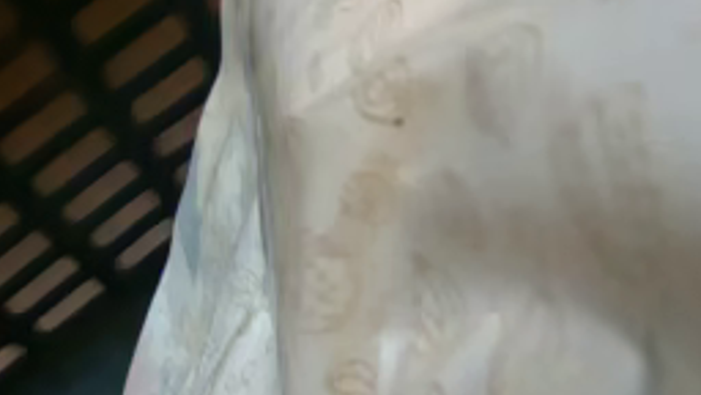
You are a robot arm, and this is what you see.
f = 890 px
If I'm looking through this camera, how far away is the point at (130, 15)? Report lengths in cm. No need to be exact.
Looks like 24 centimetres.
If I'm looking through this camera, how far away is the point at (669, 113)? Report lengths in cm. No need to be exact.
Looks like 7 centimetres.
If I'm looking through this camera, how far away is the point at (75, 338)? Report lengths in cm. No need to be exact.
Looks like 33 centimetres.
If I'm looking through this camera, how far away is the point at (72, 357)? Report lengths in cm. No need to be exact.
Looks like 33 centimetres.
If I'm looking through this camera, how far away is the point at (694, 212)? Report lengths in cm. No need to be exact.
Looks like 7 centimetres.
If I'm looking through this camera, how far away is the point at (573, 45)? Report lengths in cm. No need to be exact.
Looks like 8 centimetres.
